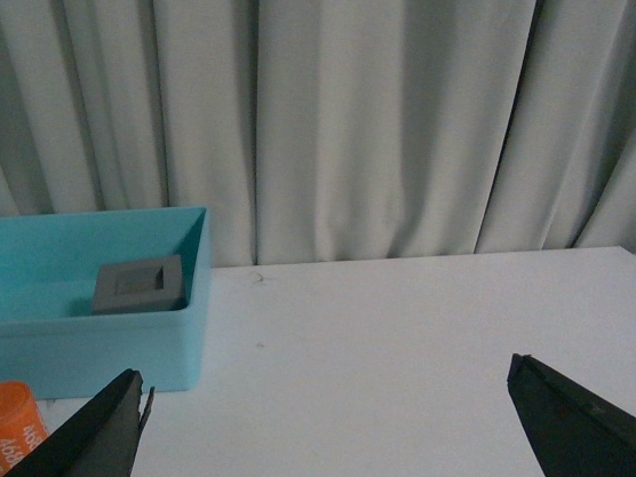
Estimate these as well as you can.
1. What planar nudge makes the fingers point straight at the cylinder in inches?
Left by 7.9 in, down by 7.4 in
2. Depth of the cylinder from the viewer in inches?
About 12.8 in
